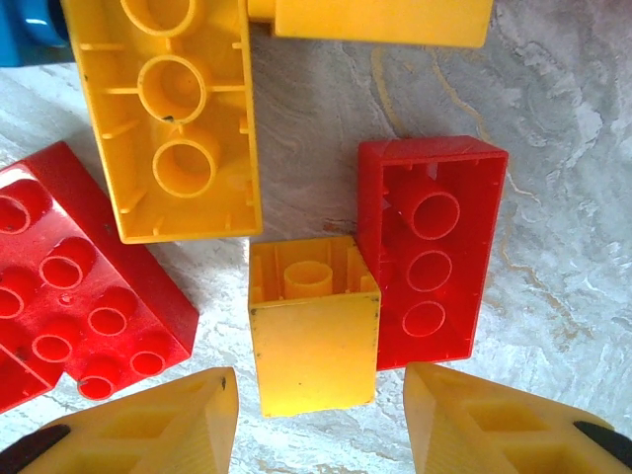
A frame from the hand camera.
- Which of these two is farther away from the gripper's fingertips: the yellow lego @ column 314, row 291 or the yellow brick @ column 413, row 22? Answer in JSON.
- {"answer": "yellow brick"}
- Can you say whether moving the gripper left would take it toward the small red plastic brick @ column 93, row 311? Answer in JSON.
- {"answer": true}
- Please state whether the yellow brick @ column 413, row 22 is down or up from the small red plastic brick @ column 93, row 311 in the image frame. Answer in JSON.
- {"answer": "up"}
